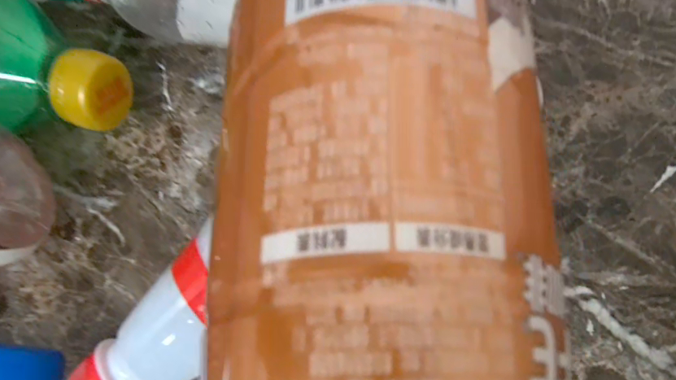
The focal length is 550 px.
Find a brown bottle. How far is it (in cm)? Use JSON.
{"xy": [381, 262], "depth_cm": 6.7}
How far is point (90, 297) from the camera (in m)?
0.244
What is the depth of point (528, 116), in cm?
8.3
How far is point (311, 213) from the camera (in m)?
0.069
